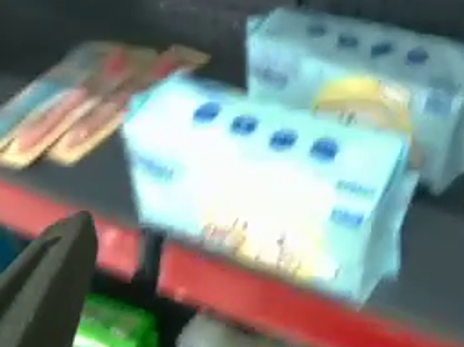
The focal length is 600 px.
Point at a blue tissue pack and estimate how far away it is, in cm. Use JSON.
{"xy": [281, 184], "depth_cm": 39.8}
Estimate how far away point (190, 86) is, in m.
0.457
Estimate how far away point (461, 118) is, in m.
0.491
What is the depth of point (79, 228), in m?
0.122
